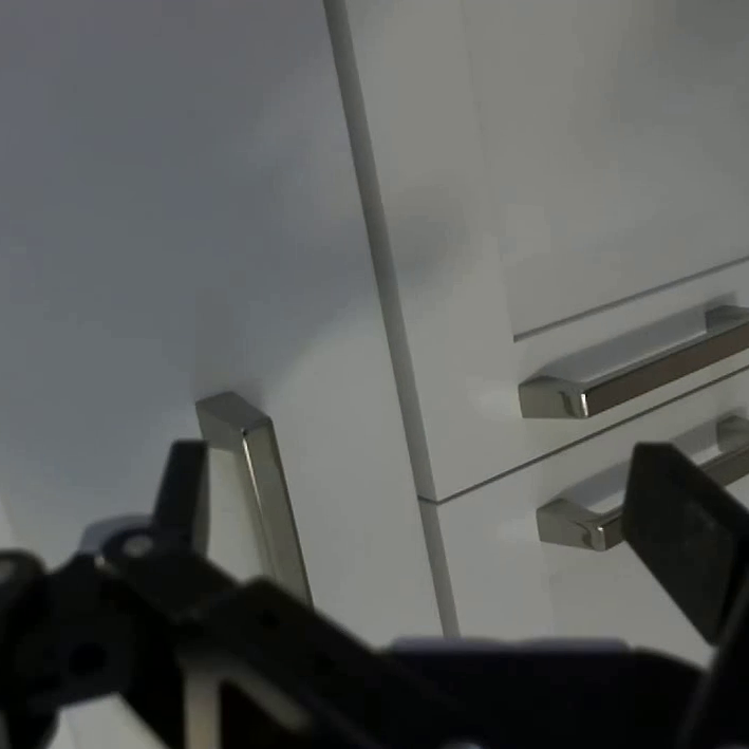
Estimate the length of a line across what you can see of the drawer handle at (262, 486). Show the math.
True size ≈ 7.7 cm
Opposite edges: (221, 393), (311, 595)
Apparent size = √((311 − 221)² + (595 − 393)²) = 221 px
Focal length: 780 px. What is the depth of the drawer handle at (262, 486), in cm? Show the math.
Depth = focal length × true size ÷ apparent size = 780 × 7.7 ÷ 221 = 27.2 cm
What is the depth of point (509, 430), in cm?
35.2
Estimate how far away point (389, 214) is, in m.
0.312
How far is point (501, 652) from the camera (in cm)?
9.3
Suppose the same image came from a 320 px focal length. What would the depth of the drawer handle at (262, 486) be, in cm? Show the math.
Depth = focal length × true size ÷ apparent size = 320 × 7.7 ÷ 221 = 11.1 cm
